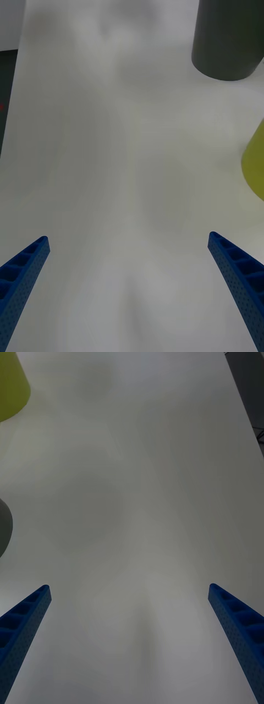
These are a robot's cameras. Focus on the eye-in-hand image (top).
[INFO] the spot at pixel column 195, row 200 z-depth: 0.356 m.
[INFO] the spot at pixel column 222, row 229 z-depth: 0.332 m.
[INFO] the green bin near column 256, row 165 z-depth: 0.341 m.
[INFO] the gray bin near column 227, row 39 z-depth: 0.420 m.
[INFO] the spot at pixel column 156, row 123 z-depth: 0.439 m.
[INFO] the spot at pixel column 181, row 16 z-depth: 0.646 m.
